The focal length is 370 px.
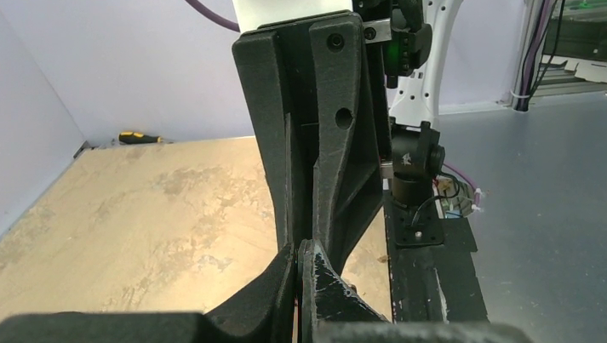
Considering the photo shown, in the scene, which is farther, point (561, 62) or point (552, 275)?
point (561, 62)

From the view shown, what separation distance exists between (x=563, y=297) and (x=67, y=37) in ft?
3.270

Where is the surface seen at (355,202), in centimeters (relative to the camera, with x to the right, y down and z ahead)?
(2.7, 1.6, 19.1)

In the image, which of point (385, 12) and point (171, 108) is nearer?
point (385, 12)

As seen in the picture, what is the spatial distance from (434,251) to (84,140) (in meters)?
0.903

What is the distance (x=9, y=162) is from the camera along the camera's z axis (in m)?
0.771

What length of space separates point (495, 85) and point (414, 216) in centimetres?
40.2

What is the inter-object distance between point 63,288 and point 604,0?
1.535 meters

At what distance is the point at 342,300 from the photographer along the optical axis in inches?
3.37

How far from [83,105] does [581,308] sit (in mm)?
1048

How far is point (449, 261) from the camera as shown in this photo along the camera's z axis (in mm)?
486

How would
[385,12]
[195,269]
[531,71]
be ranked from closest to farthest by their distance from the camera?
[385,12], [195,269], [531,71]

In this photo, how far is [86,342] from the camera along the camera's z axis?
3.3 centimetres

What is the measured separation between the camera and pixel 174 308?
514 millimetres

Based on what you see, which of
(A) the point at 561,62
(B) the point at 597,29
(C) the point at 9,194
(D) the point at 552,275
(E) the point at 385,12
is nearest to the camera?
(E) the point at 385,12

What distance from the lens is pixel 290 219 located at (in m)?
0.160

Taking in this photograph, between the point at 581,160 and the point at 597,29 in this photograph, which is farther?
the point at 597,29

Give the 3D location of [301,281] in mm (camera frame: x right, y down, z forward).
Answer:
(0, 36, 118)

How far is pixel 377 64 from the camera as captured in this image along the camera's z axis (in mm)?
186

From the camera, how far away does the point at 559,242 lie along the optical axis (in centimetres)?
47.8

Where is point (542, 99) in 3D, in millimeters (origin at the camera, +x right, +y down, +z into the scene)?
(512, -155, 756)

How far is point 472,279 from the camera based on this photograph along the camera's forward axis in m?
0.460

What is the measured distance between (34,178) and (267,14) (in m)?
0.864
